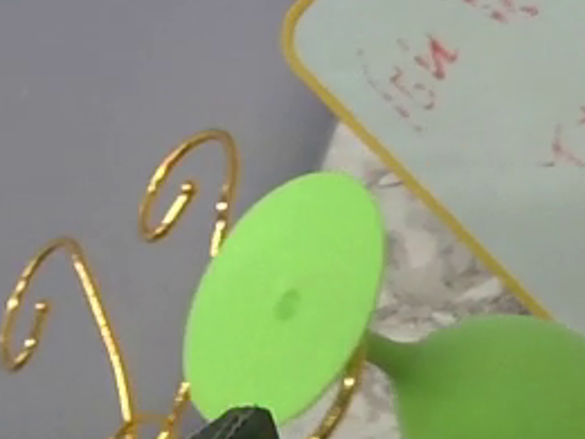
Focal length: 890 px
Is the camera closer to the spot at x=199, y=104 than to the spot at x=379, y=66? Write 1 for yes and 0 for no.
0
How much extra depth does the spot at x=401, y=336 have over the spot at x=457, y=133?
18.7 centimetres
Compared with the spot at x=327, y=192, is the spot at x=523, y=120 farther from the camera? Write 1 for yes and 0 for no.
1
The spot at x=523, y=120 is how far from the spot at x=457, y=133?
3.8 centimetres
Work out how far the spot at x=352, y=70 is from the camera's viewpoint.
51.7 centimetres
